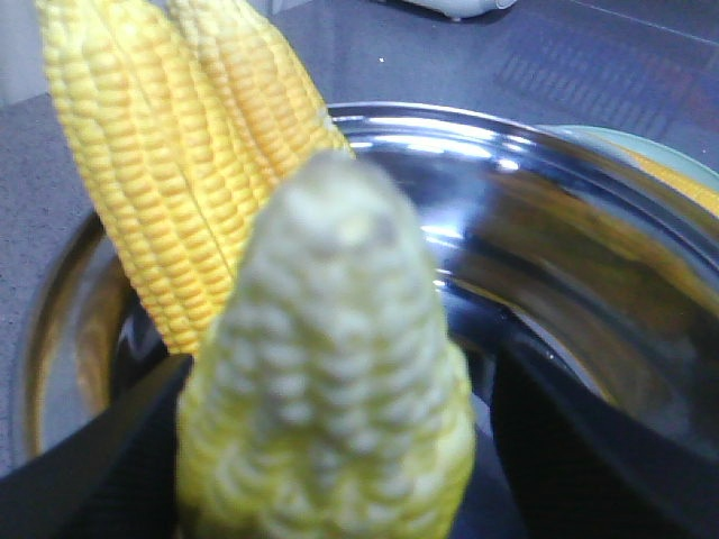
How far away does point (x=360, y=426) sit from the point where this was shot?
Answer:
Around 76 mm
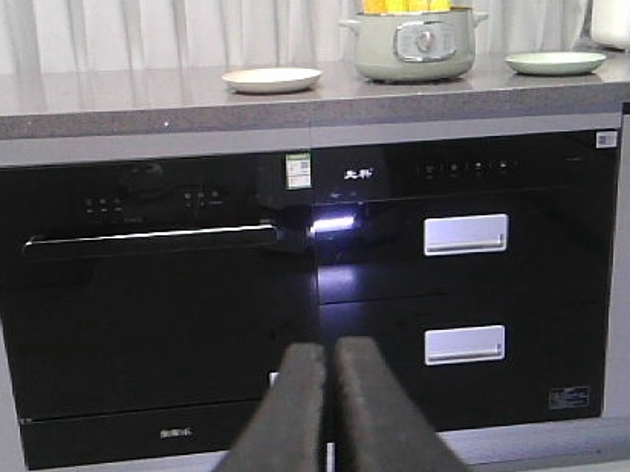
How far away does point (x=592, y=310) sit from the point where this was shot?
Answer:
Around 1534 mm
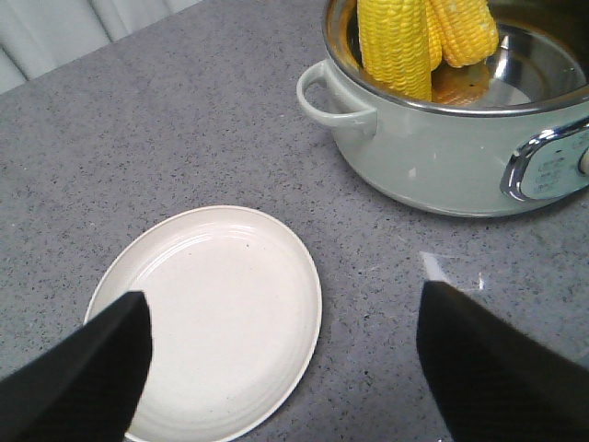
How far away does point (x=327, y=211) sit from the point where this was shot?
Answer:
Around 426 mm
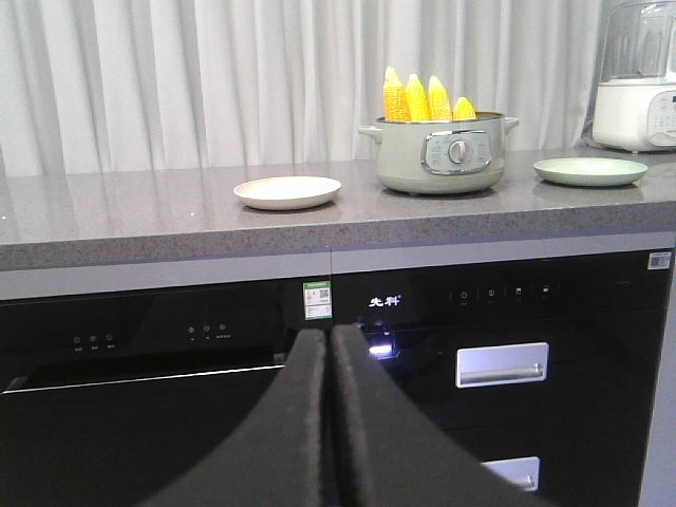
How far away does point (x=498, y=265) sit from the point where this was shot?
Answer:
Around 857 mm
